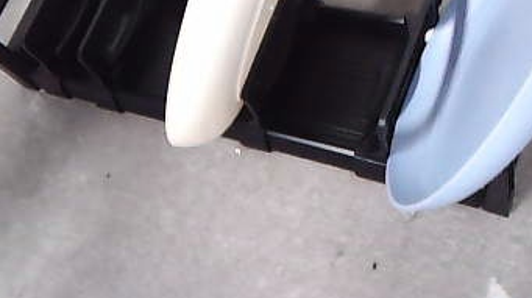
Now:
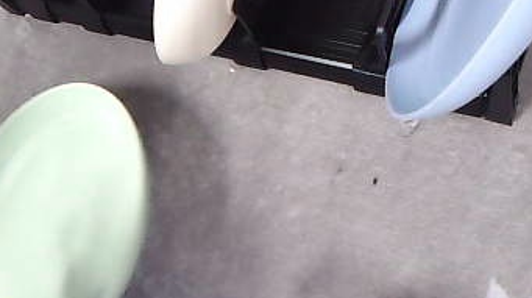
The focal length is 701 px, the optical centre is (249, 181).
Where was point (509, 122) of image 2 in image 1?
[506, 214]
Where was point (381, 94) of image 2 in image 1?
[381, 181]
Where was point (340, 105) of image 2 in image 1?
[342, 190]
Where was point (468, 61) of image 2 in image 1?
[467, 161]
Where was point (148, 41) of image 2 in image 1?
[158, 120]
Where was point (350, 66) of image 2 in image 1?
[351, 153]
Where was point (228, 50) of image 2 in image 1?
[235, 133]
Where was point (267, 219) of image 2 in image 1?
out of view
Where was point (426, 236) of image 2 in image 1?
out of view
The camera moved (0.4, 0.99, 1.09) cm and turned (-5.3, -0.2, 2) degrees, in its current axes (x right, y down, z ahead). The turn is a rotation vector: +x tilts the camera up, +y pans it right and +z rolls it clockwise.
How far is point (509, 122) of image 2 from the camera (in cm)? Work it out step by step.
Match in image 1: (506, 214)
Lens distortion: small
With the camera's turn undone = (506, 214) rotated by (5.3, 0.2, -2) degrees = (509, 140)
Parallax in y = 140 - 122 = 18 px
Pixels from centre = 140 - 181 = -41 px
Depth = (focal length * move down - pixels from centre * move ahead) / parallax = (701 * 0.99 - (-41) * 1.09) / 18 = (693.99 - (-44.69)) / 18 = 738.68 / 18 = 41.0 cm
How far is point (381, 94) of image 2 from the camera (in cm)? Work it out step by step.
Match in image 1: (381, 181)
Lens distortion: small
With the camera's turn undone = (381, 181) rotated by (5.3, 0.2, -2) degrees = (383, 111)
Parallax in y = 111 - 94 = 17 px
Pixels from centre = 111 - 181 = -70 px
Depth = (focal length * move down - pixels from centre * move ahead) / parallax = (701 * 0.99 - (-70) * 1.09) / 17 = (693.99 - (-76.3)) / 17 = 770.29 / 17 = 45.3 cm
